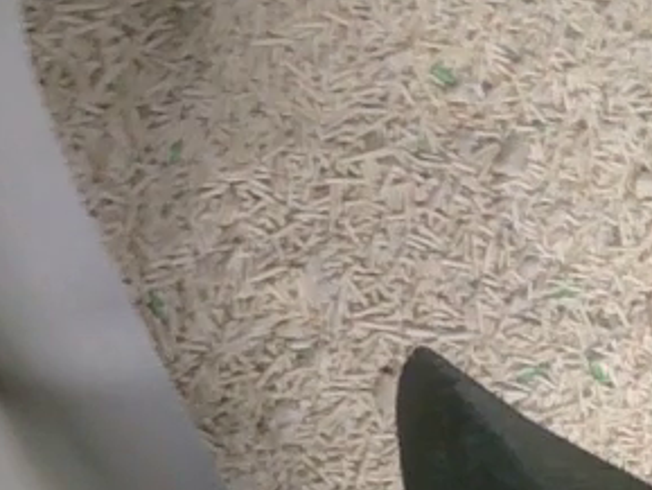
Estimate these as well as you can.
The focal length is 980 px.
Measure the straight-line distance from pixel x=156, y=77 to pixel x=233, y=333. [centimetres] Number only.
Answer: 5.9
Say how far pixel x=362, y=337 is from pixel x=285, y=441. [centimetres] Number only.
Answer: 3.1
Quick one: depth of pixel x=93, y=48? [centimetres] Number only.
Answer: 19.8
